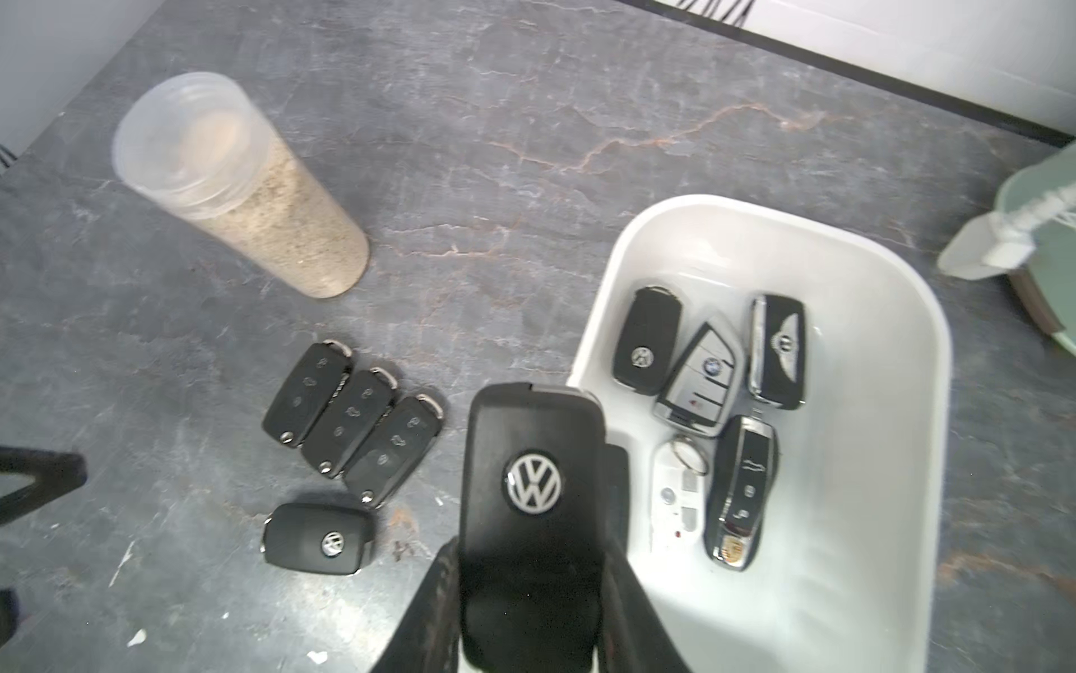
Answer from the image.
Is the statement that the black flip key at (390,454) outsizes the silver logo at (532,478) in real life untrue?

no

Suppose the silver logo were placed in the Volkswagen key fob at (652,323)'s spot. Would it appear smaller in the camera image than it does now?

yes

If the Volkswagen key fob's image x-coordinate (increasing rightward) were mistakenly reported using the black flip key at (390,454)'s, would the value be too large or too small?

too small

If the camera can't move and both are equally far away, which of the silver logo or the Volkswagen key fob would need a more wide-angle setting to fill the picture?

the Volkswagen key fob

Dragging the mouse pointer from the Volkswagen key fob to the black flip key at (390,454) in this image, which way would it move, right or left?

left

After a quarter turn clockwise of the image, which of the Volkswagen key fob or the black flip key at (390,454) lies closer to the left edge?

the black flip key

